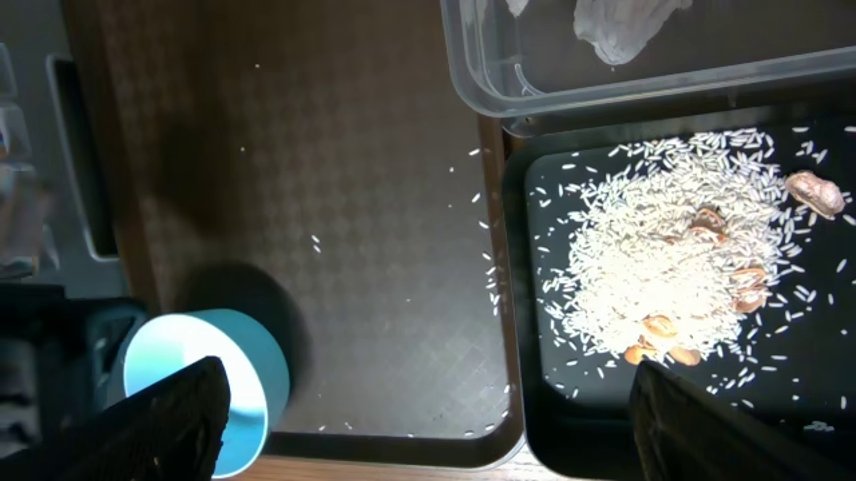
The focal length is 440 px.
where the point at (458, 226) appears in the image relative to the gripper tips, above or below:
above
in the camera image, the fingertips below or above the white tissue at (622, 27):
below
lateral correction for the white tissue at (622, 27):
right
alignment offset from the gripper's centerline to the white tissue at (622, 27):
3.9 in right, 3.1 in up
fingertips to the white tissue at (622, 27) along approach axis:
6.7 in
